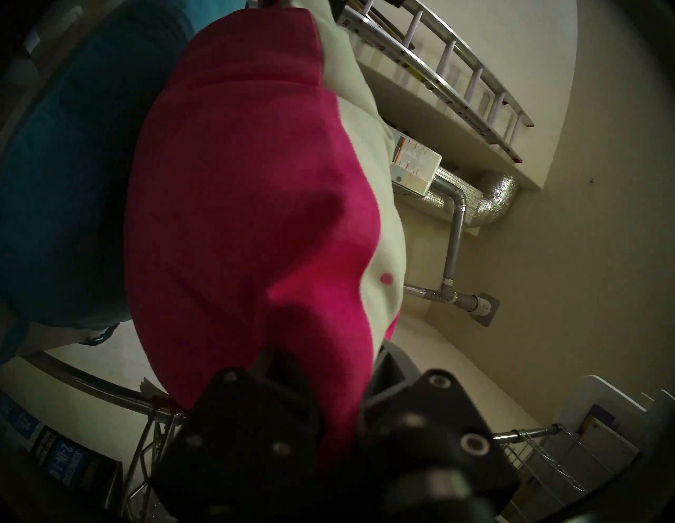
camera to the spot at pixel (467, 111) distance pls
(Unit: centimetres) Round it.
approx. 162 centimetres

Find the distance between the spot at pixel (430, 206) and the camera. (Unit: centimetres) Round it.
approx. 230 centimetres

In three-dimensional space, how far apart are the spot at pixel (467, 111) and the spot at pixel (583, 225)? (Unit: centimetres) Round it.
approx. 129 centimetres

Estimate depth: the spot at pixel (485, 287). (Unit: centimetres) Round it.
approx. 244 centimetres

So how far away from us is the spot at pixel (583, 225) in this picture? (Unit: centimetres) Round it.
approx. 168 centimetres

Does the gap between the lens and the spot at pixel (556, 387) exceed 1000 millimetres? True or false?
true

